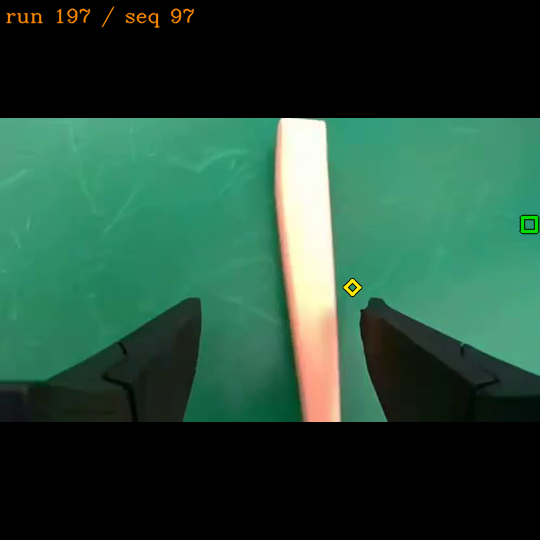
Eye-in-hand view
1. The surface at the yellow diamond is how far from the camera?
approximately 0.135 meters
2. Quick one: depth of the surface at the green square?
approximately 0.170 meters
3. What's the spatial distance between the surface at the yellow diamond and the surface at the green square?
approximately 0.100 meters
